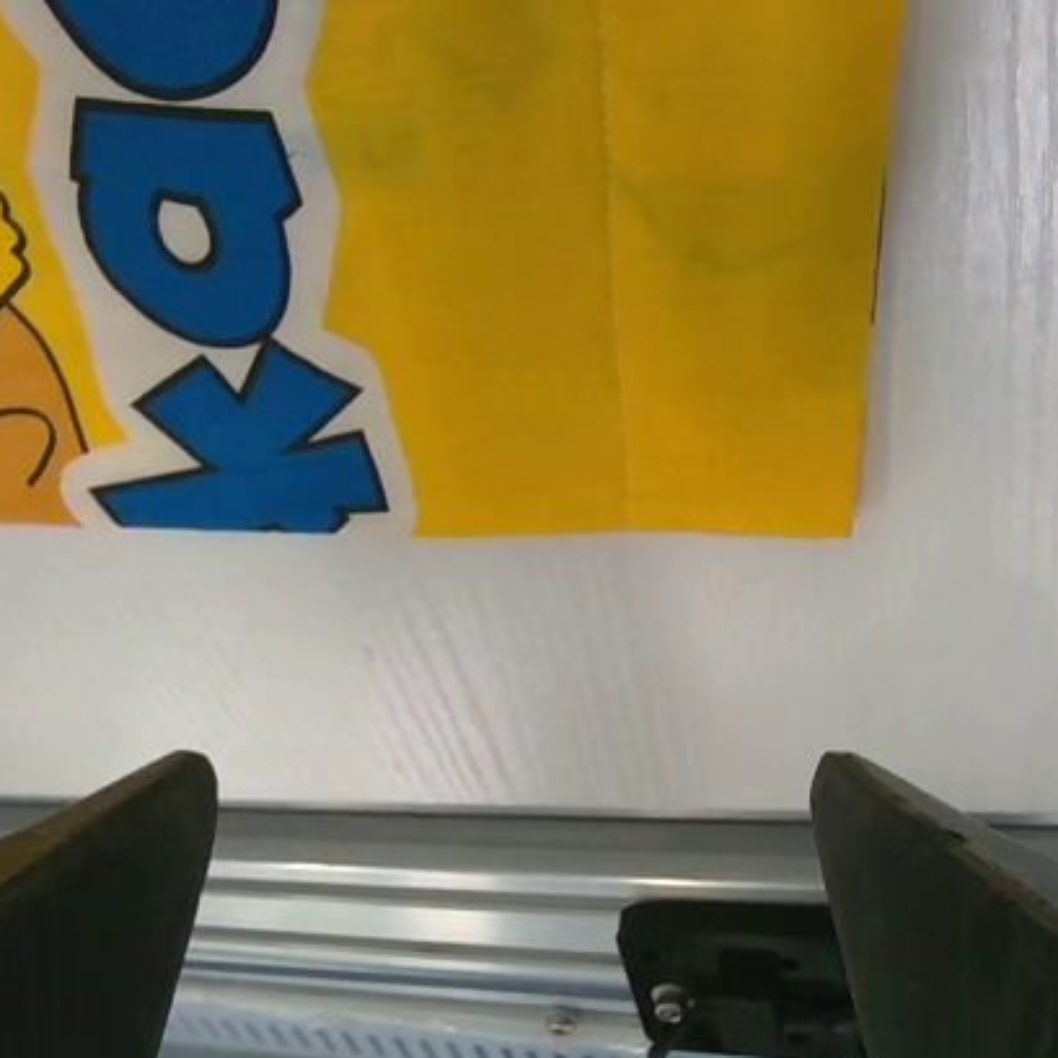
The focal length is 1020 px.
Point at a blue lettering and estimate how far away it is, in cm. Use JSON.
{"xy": [148, 156], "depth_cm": 17.9}
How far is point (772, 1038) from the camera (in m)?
0.32
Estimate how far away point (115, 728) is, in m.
0.30
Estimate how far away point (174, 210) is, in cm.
18.4
